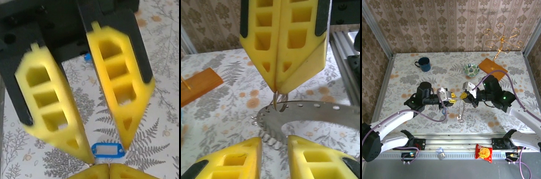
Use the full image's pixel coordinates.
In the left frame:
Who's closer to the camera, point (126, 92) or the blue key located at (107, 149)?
It looks like point (126, 92) is nearer.
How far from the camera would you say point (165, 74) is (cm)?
About 42 cm.
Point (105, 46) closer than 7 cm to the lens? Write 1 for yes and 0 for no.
0
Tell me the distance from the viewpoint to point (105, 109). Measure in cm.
Roughly 39 cm from the viewpoint.
